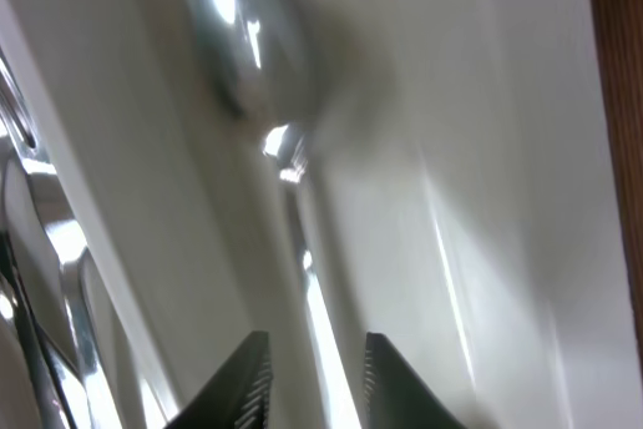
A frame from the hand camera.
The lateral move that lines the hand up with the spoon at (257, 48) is 2 cm left.
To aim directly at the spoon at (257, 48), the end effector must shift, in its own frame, up.
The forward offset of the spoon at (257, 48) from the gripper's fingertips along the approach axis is 7 cm.
